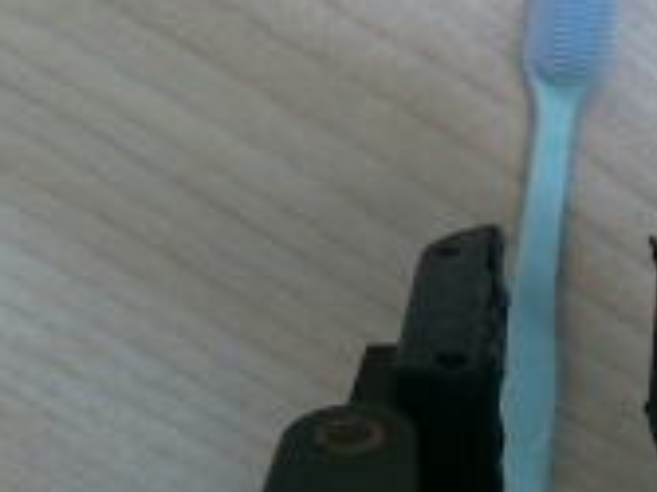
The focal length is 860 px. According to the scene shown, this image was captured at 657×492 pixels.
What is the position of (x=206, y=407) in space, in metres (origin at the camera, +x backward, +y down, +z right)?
(-0.150, 0.027, -0.019)

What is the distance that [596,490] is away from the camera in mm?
143

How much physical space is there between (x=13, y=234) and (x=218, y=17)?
1.88 inches

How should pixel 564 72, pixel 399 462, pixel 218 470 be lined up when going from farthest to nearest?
pixel 218 470
pixel 564 72
pixel 399 462

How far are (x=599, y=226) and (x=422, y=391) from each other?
0.070 meters

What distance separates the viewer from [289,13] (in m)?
0.134

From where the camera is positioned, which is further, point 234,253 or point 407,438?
point 234,253

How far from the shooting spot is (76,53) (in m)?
0.141

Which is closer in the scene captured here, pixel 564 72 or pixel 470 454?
pixel 470 454

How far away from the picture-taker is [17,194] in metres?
0.147

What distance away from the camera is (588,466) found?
0.142m

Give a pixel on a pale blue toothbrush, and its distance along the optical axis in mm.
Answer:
(552,147), 130 mm

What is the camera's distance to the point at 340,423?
0.240ft

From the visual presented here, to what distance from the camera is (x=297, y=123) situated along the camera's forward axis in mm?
138

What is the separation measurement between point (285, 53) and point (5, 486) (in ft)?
0.286

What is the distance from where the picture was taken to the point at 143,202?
144 millimetres

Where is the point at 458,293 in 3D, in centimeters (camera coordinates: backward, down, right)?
(-8.7, 0.5, 1.3)
